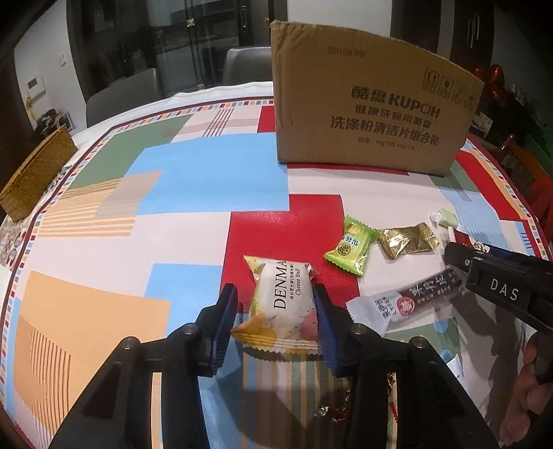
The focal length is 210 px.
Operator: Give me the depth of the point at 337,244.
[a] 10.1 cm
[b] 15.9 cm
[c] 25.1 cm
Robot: b
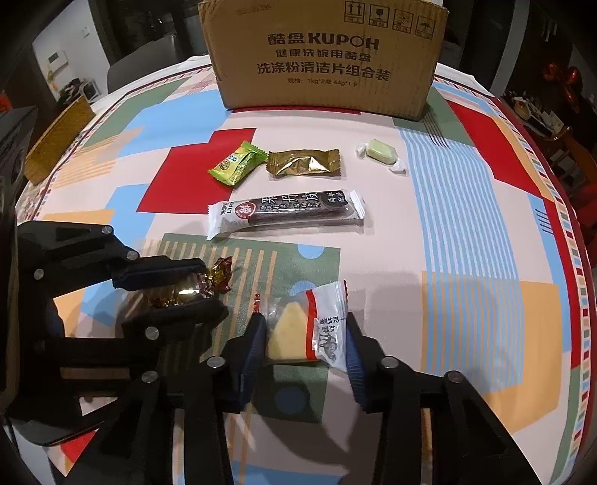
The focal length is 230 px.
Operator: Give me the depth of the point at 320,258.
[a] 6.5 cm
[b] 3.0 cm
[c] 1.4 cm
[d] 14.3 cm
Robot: d
